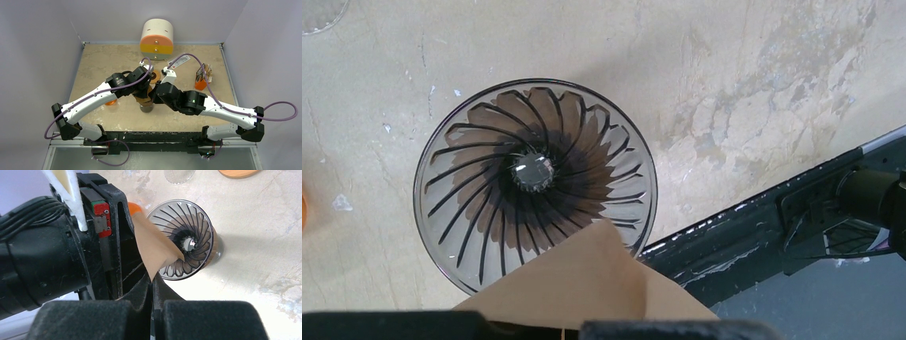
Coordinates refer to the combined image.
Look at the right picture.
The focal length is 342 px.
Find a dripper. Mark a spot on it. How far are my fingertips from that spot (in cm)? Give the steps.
Where the fingertips would meet: pixel (572, 251), depth ≈ 14.8 cm
Dripper: pixel (533, 178), depth ≈ 21.8 cm
Forward = object depth − fingertip depth = 21.8 − 14.8 = 7.0 cm
Right of the fingertips ≈ -2.8 cm
Down from the fingertips ≈ -3.4 cm
Straight-line distance = √(forward² + right² + down²) = √(7.0² + (-2.8)² + (-3.4)²) = 8.3 cm
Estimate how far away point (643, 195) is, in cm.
16.9
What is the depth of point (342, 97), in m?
0.297
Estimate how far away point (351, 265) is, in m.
0.336
